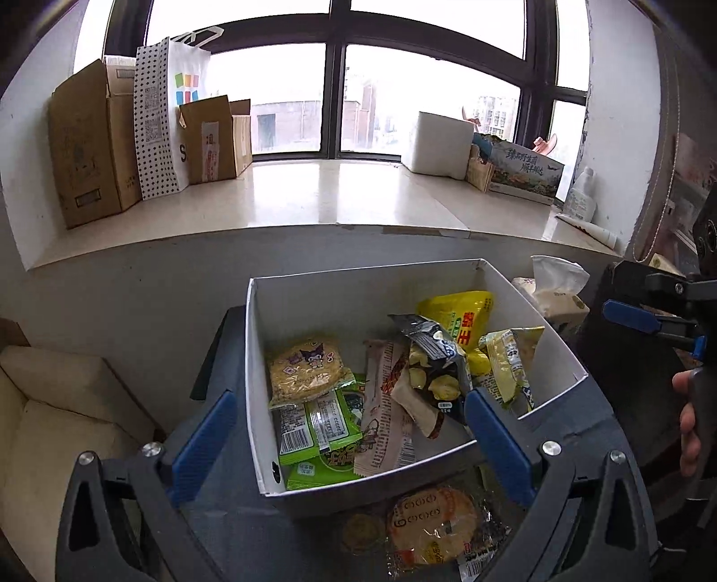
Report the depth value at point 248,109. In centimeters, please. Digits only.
60.3

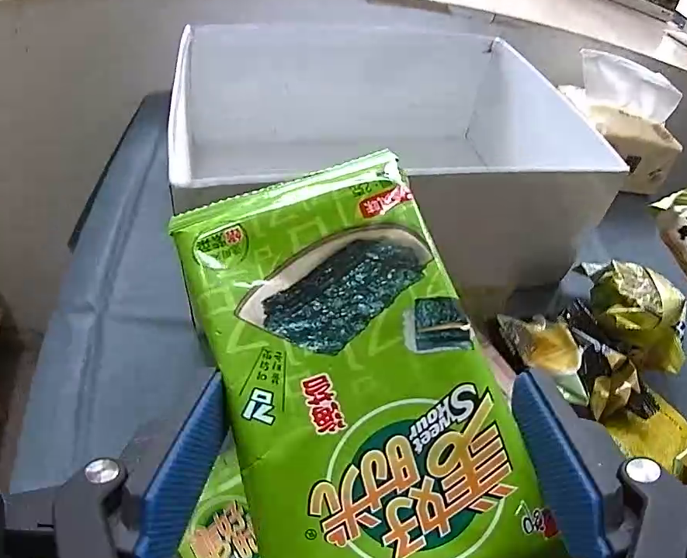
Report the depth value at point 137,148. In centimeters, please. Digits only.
41.1

